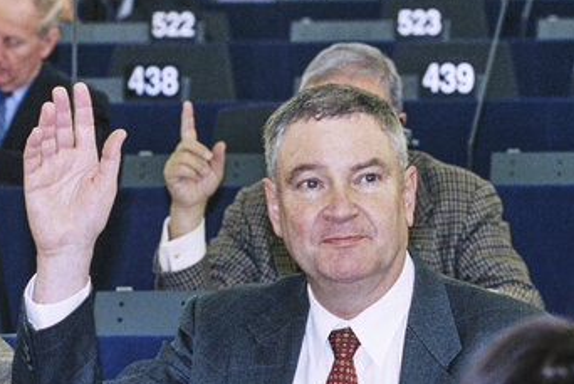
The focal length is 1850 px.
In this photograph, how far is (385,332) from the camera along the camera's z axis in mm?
2667

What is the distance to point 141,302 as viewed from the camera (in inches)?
137

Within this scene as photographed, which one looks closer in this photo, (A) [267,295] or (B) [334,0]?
(A) [267,295]

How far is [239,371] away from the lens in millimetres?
2662

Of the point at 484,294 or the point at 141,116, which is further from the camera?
the point at 141,116

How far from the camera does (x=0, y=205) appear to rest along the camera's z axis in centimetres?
471

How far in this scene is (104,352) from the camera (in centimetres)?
314

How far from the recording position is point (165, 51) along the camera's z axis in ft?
23.1

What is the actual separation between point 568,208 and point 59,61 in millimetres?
3036

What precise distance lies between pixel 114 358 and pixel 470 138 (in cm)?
272

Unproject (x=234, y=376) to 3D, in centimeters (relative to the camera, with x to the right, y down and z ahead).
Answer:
(-8, 27, 266)

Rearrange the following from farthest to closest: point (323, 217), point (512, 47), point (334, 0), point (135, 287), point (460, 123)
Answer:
1. point (334, 0)
2. point (512, 47)
3. point (460, 123)
4. point (135, 287)
5. point (323, 217)

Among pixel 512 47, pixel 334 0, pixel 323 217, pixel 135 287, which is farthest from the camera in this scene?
pixel 334 0

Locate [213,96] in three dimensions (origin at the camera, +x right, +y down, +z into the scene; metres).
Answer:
(-0.27, -0.36, 6.97)

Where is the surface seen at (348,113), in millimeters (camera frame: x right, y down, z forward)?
(88, -114, 2671)

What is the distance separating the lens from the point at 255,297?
2754 millimetres

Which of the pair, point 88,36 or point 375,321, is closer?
point 375,321

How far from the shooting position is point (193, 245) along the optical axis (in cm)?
414

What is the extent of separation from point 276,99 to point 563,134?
1565 mm

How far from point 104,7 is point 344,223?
6571mm

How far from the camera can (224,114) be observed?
539 cm

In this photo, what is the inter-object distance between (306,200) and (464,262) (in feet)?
3.72

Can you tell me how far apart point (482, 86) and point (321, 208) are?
3.90 metres
